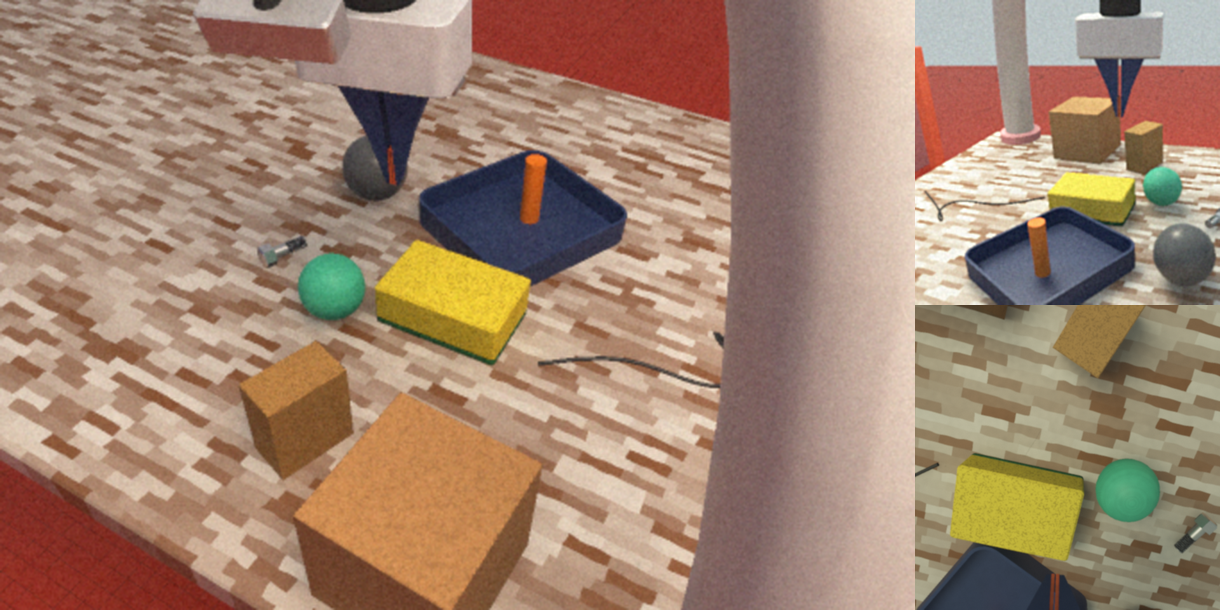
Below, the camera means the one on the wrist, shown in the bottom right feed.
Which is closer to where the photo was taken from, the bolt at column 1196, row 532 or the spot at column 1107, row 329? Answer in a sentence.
In this photo, of the bolt at column 1196, row 532 and the spot at column 1107, row 329, the one closer to the camera is the spot at column 1107, row 329.

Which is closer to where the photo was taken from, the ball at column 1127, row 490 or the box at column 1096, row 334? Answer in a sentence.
In this photo, of the ball at column 1127, row 490 and the box at column 1096, row 334, the one closer to the camera is the box.

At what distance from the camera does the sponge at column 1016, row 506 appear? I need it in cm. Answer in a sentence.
Along the camera's viewing axis, the sponge at column 1016, row 506 is 28.0 centimeters out.

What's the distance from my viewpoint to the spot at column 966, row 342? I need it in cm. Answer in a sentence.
The z-distance from the camera to the spot at column 966, row 342 is 28.1 centimeters.

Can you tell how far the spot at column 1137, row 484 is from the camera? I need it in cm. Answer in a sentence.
The spot at column 1137, row 484 has a depth from the camera of 25.8 centimeters.

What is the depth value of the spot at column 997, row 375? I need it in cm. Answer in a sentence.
Looking through the camera, the spot at column 997, row 375 is about 28.8 centimeters away.

